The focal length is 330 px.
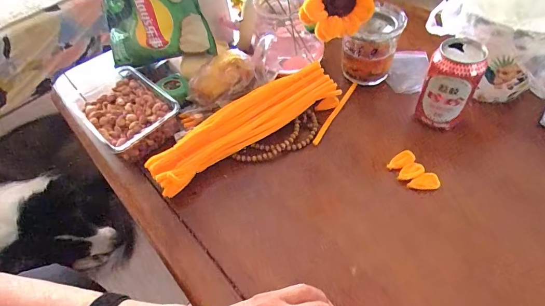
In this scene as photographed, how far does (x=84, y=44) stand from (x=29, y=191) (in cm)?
50.0

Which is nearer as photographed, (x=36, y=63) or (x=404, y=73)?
(x=404, y=73)

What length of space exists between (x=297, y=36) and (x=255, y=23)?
0.276 feet

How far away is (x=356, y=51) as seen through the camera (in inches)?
20.15

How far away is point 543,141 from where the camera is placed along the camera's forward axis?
0.469m

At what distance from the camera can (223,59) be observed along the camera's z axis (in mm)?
512

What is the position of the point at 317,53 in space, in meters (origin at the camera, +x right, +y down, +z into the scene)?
(0.076, -0.167, 0.561)

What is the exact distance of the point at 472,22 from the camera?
0.433m

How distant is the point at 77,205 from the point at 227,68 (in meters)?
0.616

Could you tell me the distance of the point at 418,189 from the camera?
42.7cm

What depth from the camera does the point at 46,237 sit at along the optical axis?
2.622 ft

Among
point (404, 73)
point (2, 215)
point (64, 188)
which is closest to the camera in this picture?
point (404, 73)

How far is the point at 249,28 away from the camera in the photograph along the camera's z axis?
0.616 metres

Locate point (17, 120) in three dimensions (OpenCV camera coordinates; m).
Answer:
(-0.755, -0.096, 0.990)

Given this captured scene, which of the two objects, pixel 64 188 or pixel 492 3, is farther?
pixel 64 188

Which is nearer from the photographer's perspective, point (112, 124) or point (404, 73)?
point (112, 124)

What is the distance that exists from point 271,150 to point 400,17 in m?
0.280

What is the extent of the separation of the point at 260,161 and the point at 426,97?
0.807 feet

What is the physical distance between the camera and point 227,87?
51.4 centimetres

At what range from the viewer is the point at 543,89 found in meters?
0.451

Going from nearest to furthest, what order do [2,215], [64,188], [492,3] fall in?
[492,3] → [2,215] → [64,188]

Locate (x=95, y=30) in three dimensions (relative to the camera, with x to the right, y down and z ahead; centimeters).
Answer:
(-51.7, -35.7, 97.4)
